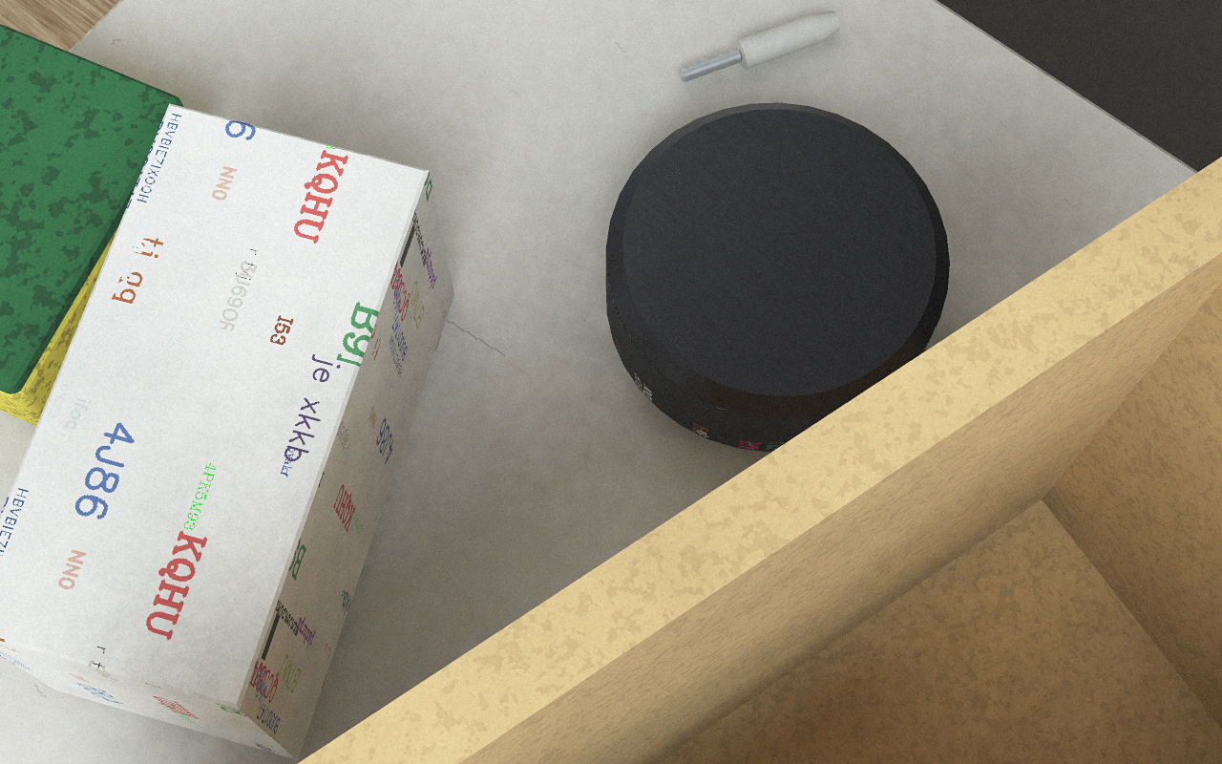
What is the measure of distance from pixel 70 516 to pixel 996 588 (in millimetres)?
221

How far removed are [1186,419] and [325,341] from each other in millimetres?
181

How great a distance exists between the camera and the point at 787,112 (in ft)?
1.48

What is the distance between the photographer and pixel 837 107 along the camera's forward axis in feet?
1.61

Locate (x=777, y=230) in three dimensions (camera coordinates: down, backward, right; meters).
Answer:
(-0.037, -0.439, 0.041)

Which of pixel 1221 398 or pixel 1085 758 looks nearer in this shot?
pixel 1221 398

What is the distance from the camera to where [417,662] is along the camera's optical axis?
0.44 meters

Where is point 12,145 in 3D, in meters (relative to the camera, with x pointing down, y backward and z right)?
(-0.059, -0.449, -0.150)

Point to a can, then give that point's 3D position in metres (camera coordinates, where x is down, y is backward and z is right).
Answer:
[771,270], at (-0.027, -0.436, 0.039)

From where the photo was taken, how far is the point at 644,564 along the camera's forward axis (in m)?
0.27

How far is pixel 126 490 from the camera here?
37.6cm

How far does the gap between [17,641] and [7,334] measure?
0.315ft

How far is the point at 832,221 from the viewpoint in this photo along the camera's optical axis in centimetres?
44.0

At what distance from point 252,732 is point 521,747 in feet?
0.44

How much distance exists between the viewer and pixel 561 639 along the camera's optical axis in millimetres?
268

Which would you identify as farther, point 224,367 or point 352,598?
point 352,598

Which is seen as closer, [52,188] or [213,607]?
[213,607]

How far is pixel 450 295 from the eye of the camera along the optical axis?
465 millimetres
